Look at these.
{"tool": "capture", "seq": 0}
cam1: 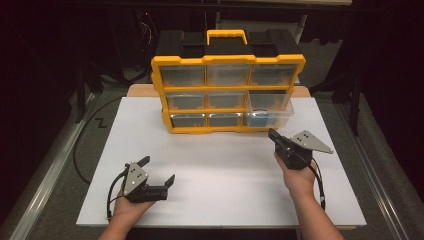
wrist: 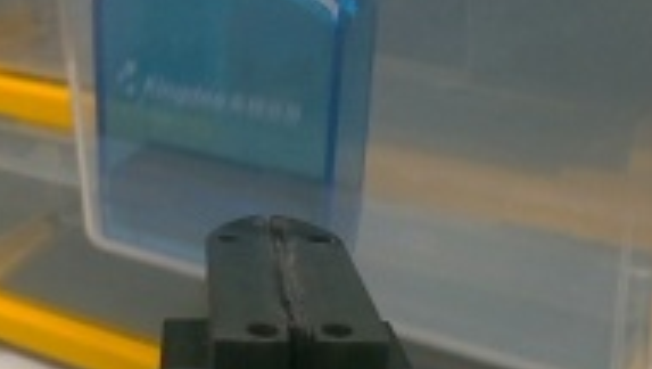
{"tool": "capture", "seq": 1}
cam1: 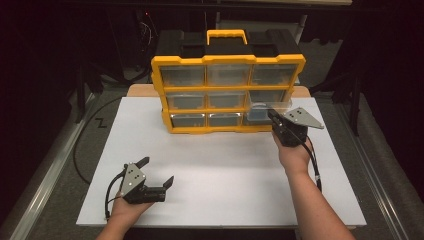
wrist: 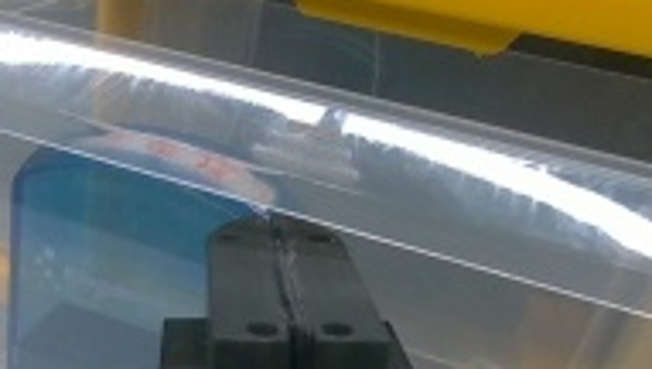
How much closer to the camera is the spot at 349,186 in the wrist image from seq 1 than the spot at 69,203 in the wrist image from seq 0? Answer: 16.2 centimeters.
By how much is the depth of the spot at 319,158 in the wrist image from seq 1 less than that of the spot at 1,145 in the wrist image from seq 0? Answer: 15.1 centimeters.
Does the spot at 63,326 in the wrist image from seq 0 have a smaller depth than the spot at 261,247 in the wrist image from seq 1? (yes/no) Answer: No.
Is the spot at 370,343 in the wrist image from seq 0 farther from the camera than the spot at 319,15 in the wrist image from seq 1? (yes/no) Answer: No.
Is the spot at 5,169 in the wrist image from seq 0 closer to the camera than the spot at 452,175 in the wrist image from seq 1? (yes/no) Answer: No.
